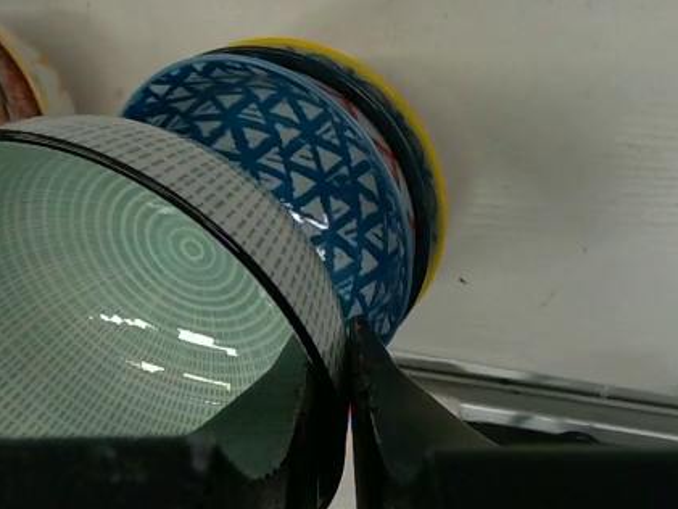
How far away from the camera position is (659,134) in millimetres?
235

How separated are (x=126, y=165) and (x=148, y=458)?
0.267ft

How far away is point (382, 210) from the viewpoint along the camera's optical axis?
0.228 m

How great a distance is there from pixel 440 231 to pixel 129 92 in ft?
0.569

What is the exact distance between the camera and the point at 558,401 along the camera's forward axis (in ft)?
0.943

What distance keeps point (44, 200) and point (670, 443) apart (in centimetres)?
26.2

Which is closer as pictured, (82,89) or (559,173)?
(559,173)

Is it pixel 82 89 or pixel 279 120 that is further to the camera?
pixel 82 89

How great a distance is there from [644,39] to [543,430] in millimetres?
174

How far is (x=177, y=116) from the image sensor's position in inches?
8.64

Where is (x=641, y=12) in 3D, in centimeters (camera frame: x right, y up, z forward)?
(10.9, 8.7, 22.3)

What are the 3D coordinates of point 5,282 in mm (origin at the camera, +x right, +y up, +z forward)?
(-85, -7, 161)

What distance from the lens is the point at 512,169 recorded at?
10.12 inches

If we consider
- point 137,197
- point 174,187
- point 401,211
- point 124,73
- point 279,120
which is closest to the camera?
point 174,187

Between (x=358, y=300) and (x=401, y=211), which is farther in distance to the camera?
(x=358, y=300)

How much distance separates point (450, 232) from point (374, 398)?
0.189 metres

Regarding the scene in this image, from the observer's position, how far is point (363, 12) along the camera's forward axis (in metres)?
0.253

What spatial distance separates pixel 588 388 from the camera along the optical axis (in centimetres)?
28.2

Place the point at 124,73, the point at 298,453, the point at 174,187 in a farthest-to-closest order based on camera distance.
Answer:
the point at 124,73 → the point at 174,187 → the point at 298,453

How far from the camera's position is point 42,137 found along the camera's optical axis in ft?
0.358

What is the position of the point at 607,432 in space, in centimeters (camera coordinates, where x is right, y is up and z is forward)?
(11.9, -7.9, 28.0)

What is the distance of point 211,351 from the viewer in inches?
7.12

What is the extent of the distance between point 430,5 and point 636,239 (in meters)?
0.124
